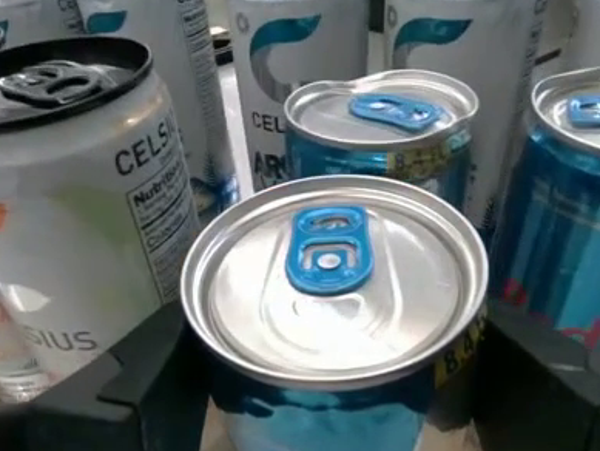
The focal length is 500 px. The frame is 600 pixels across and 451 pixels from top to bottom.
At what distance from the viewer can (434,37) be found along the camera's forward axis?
6.97 inches

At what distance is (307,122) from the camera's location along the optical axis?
0.139 meters

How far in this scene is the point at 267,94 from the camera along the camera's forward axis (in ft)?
0.674

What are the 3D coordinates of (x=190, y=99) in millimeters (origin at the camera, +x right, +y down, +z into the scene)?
(-53, -60, 238)

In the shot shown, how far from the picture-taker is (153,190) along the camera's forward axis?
0.347 feet

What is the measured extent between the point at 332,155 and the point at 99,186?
0.059m

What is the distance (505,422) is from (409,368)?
2.3cm

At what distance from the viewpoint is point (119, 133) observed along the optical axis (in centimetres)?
9.9

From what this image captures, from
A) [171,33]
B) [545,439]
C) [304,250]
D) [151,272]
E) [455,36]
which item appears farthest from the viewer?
[171,33]

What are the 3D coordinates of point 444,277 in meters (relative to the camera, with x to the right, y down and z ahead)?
(0.024, 0.009, 0.085)

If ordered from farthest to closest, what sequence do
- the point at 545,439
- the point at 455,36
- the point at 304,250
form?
the point at 455,36 → the point at 304,250 → the point at 545,439

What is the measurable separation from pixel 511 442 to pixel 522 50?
0.481 feet

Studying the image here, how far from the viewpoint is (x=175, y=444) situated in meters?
0.069

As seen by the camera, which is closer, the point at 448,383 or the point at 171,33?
the point at 448,383

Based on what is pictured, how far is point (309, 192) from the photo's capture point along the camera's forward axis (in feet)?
0.343

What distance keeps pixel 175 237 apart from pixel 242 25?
0.116 m

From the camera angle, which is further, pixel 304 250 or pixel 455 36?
pixel 455 36

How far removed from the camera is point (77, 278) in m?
0.112

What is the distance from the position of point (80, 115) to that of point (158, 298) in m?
0.046

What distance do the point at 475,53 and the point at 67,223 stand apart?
0.145 m

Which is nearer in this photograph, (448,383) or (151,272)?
(448,383)

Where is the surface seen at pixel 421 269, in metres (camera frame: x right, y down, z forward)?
(0.021, 0.008, 0.086)

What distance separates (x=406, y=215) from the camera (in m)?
0.097
